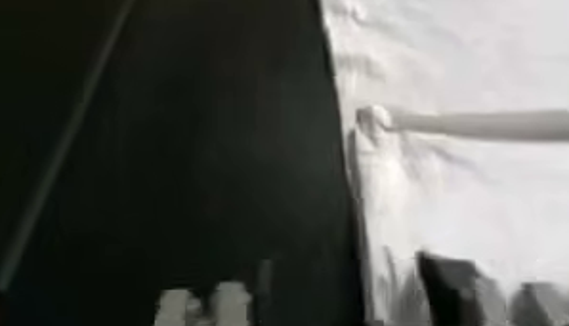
**which is deeper point column 512, row 98 or point column 409, row 18
[A] point column 409, row 18
[B] point column 512, row 98**
[A] point column 409, row 18

**Quick one: depth of point column 379, row 115?
[A] 49.0 cm
[B] 32.5 cm**
[B] 32.5 cm

**What margin of depth does point column 419, row 81 have over point column 484, row 153?
[A] 3.3 cm
[B] 1.6 cm
[C] 7.1 cm
[D] 0.7 cm**
[C] 7.1 cm

**Estimate how far point column 409, row 18 lies from point column 495, row 128 in the physical scene.
[A] 21.4 cm
[B] 34.7 cm
[C] 8.2 cm
[D] 13.2 cm**
[D] 13.2 cm

**Check whether the distance from the camera to point column 254, row 264 exceeds 66 cm.
[A] No
[B] Yes**
[A] No

**i need the depth for point column 495, row 128
[A] 65.5 cm
[B] 30.3 cm**
[B] 30.3 cm

**Give me the direct distance from point column 512, row 98 to point column 419, row 81.
[A] 5.5 cm
[B] 3.5 cm**
[A] 5.5 cm

